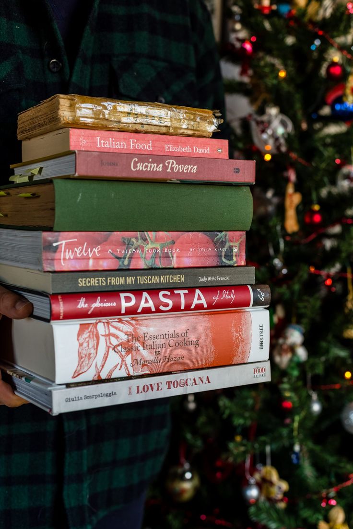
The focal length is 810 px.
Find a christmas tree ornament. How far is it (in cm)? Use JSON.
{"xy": [291, 208], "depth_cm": 135.9}
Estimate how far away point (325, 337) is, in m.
1.418
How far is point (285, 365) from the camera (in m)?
1.346
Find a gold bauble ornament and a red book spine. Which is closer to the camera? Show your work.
Gold bauble ornament: pixel (182, 483), depth ≈ 151.6 cm
Red book spine: pixel (156, 302), depth ≈ 81.5 cm
Depths: 81.5 < 151.6
Answer: red book spine
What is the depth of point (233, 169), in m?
0.846
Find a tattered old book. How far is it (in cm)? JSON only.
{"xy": [116, 117], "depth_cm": 79.4}
